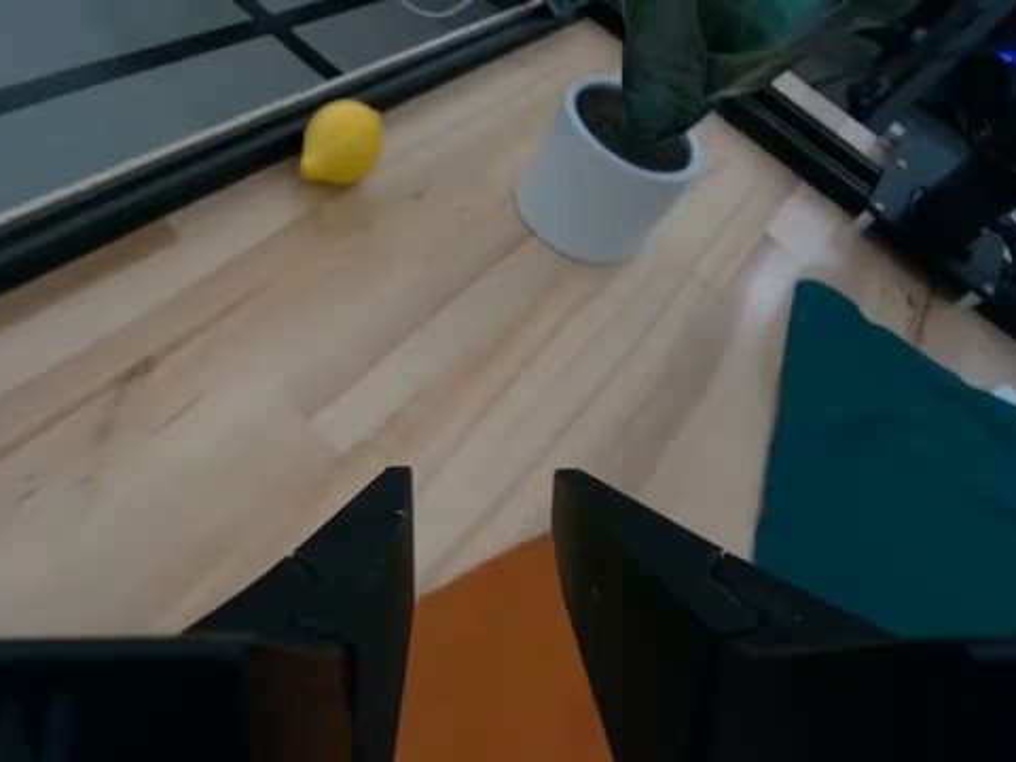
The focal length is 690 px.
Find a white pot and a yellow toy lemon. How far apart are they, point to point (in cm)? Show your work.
White pot: pixel (595, 200), depth ≈ 40.8 cm
Yellow toy lemon: pixel (341, 144), depth ≈ 38.5 cm
Difference across the image ≈ 15.1 cm
Depth difference = 40.8 − 38.5 = 2.3 cm
Distance = √(difference across the image² + depth difference²) = √(15.1² + 2.3²) = 15.3 cm
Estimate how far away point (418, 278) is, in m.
0.390
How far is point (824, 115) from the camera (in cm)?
68.8
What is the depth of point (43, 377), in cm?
28.7
